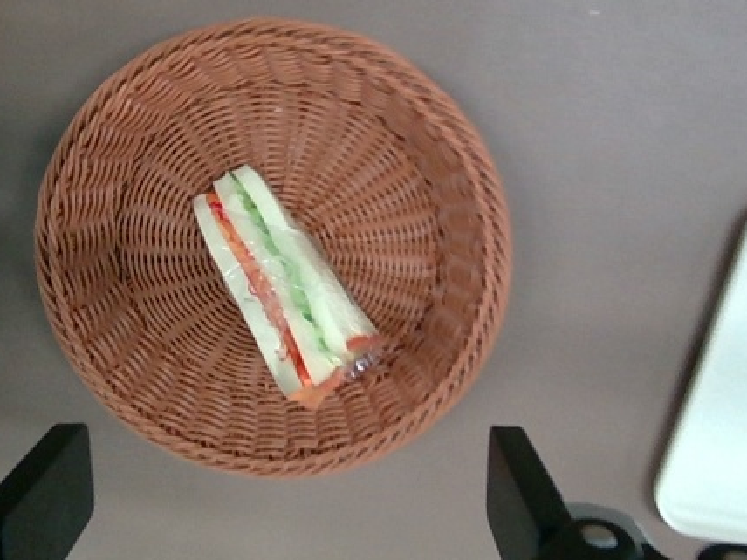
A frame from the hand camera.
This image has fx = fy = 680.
Before I do anything, I need to know how wide the basket is. A rough figure will do.
29 cm
How far is the basket from me, looking through this camera? A rough figure will do.
44 cm
What is the depth value of the sandwich? A rough figure will do.
38 cm
